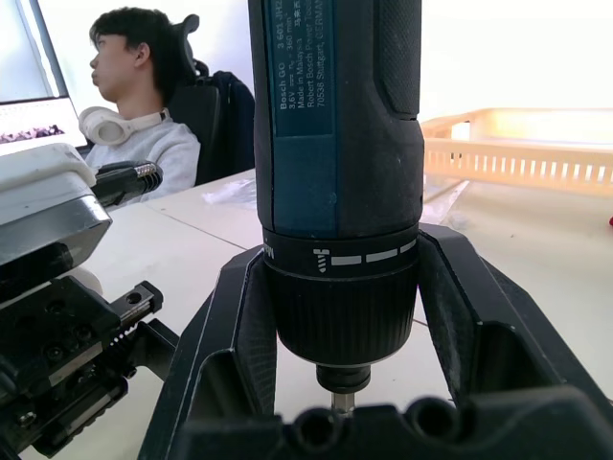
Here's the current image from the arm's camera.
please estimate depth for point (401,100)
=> 7 centimetres.
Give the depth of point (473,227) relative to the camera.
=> 41 centimetres.
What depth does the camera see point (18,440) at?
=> 12 centimetres.
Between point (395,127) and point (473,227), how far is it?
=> 38 centimetres.
